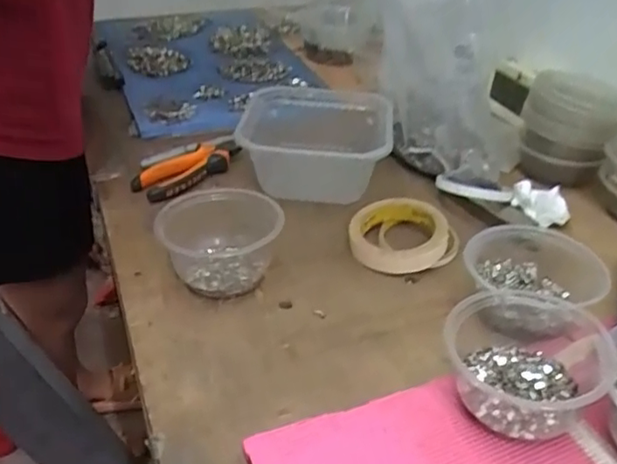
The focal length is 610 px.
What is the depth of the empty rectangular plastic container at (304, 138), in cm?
71.8
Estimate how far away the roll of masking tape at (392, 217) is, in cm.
62.7
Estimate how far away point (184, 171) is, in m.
0.723
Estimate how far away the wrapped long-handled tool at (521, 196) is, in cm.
67.9
